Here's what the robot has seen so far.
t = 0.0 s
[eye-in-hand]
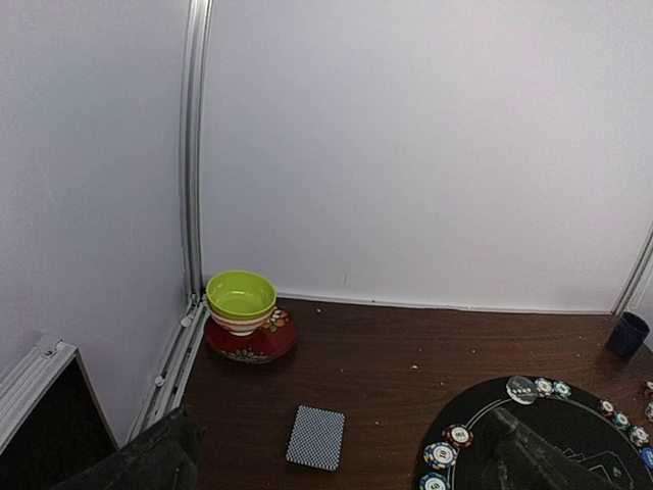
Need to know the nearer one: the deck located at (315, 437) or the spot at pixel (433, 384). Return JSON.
{"answer": "deck located at (315, 437)"}

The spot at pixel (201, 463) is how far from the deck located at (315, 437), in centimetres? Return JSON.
{"answer_cm": 14.7}

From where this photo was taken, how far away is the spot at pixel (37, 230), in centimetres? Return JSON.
{"answer_cm": 21.5}

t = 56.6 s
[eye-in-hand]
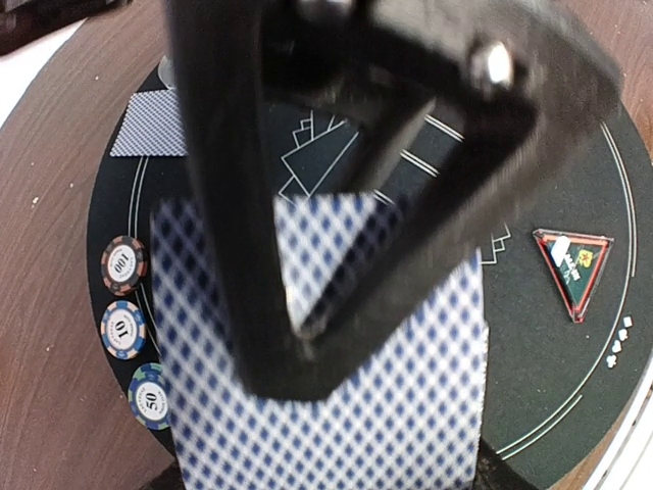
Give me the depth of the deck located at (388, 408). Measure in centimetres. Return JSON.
{"answer_cm": 6.0}

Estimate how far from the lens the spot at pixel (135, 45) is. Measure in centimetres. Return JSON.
{"answer_cm": 26.7}

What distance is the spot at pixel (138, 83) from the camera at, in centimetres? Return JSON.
{"answer_cm": 25.5}

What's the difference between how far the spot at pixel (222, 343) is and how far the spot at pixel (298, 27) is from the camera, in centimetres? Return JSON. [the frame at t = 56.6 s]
{"answer_cm": 2.0}

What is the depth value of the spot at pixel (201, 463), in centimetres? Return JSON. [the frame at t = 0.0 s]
{"answer_cm": 34.0}

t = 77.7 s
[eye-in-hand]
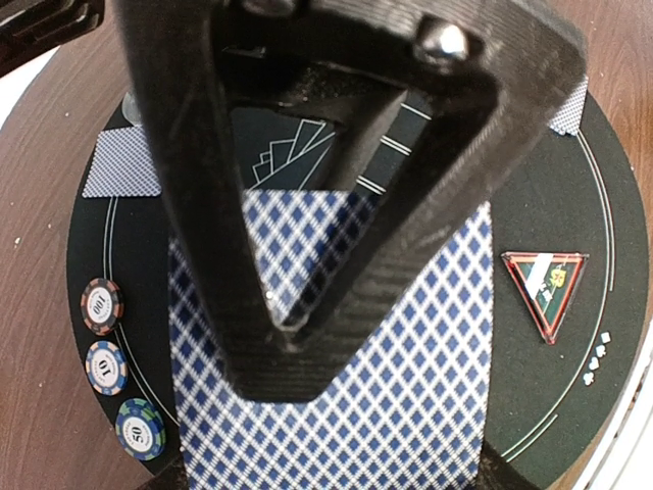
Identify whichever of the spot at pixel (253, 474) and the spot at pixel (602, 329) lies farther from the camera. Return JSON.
{"answer": "spot at pixel (602, 329)"}

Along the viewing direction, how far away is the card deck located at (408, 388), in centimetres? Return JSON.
{"answer_cm": 5.8}

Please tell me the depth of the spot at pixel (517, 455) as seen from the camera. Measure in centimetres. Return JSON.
{"answer_cm": 18.3}

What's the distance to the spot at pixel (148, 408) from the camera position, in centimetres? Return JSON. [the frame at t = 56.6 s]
{"answer_cm": 18.9}

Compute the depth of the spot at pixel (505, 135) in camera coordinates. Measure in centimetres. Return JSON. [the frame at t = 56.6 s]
{"answer_cm": 4.3}

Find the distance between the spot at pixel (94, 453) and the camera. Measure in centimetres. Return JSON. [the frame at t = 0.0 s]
{"answer_cm": 21.1}

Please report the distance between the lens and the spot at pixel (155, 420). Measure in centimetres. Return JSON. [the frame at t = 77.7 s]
{"answer_cm": 19.4}

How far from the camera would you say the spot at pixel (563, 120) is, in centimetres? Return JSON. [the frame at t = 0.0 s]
{"answer_cm": 56.3}

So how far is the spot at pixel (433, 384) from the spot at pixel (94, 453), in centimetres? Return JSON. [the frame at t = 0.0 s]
{"answer_cm": 47.7}

